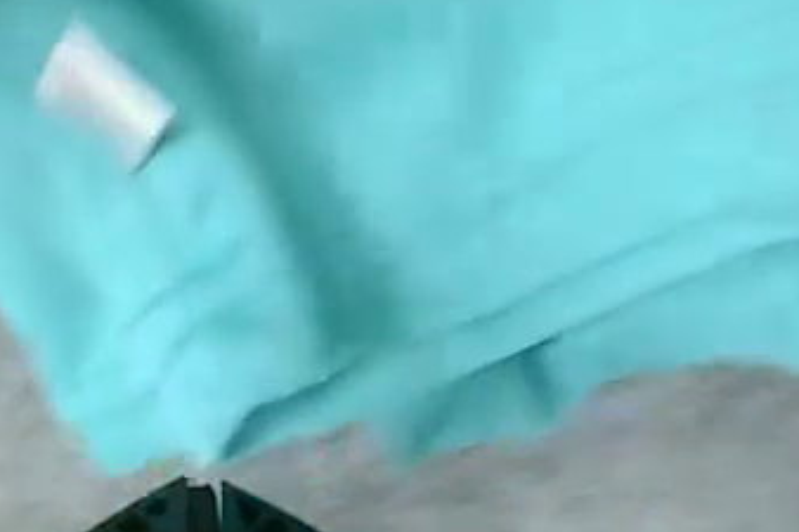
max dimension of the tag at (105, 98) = 2cm
